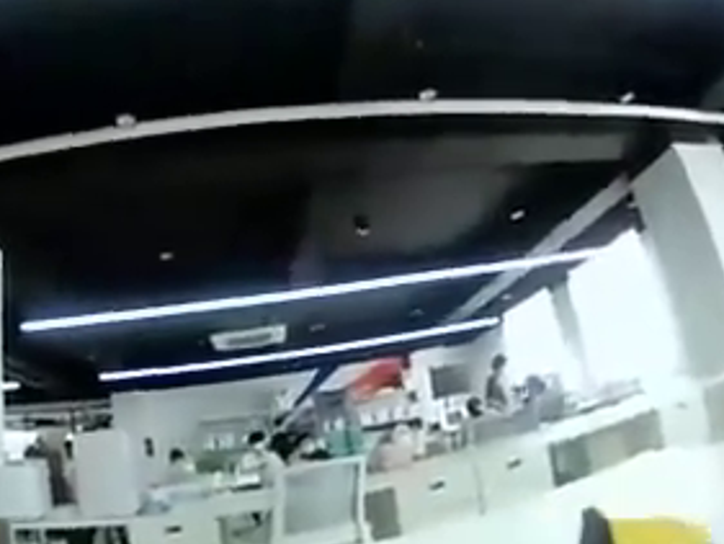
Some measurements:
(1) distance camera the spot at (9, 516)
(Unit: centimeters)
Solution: 203cm
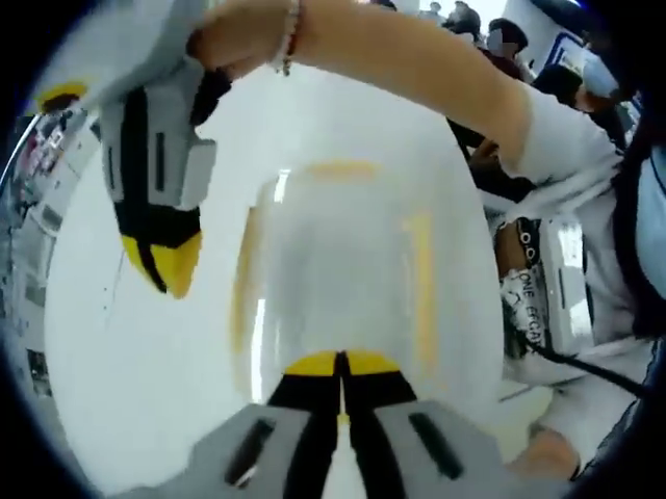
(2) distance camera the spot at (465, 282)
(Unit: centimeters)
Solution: 22cm
